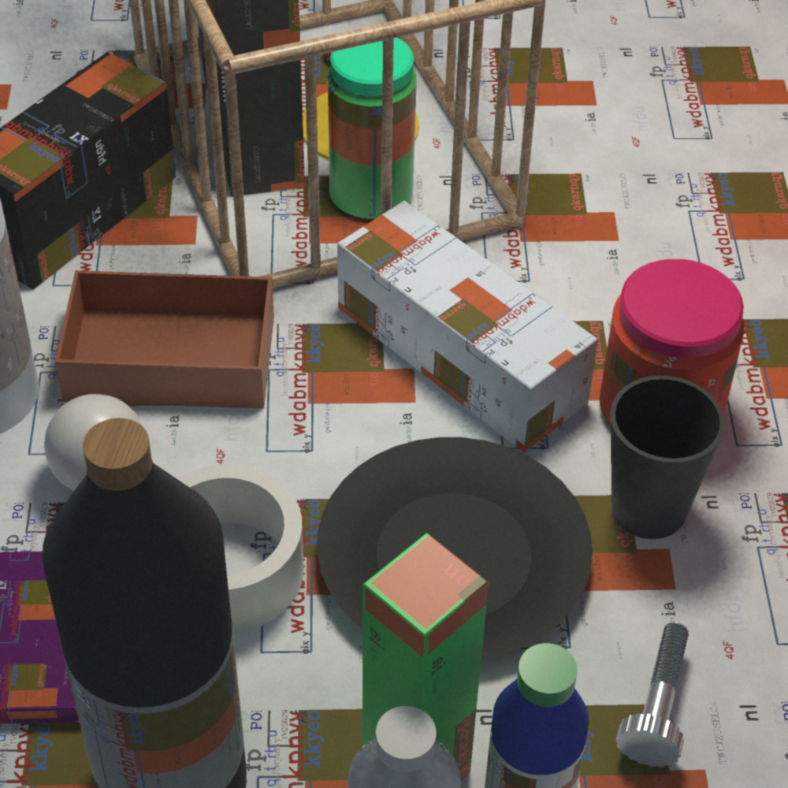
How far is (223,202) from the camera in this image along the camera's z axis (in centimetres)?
127.2

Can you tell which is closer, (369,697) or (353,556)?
(369,697)

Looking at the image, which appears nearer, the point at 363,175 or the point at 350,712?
the point at 350,712

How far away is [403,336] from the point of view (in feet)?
4.021

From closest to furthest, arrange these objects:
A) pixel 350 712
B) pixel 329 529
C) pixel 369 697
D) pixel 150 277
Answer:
pixel 369 697, pixel 350 712, pixel 329 529, pixel 150 277

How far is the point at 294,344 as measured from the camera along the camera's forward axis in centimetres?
125.2

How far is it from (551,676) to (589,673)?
0.194 meters

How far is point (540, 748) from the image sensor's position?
35.61 inches

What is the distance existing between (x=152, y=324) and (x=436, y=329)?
217 millimetres

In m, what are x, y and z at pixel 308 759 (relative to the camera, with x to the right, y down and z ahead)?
(-0.051, 0.217, 1.031)

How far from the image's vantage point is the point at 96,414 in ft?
3.671

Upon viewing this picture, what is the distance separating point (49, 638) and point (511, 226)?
0.487 metres

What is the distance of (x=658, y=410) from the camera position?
3.699 feet

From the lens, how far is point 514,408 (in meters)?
1.166

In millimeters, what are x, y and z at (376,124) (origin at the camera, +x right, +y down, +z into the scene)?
(-13, -196, 1263)

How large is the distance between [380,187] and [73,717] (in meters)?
0.478

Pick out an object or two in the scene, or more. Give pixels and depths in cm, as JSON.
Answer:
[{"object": "tray", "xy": [167, 339], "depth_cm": 125.0}]

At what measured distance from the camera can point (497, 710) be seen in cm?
92.0
